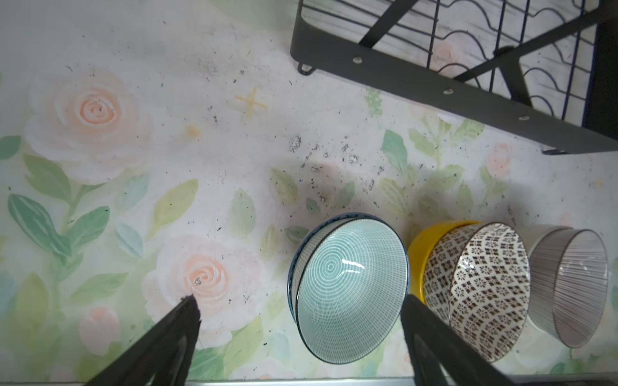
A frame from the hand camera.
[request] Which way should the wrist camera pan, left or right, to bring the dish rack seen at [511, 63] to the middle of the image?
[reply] Right.
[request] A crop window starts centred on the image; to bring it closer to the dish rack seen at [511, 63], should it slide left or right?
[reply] Right.
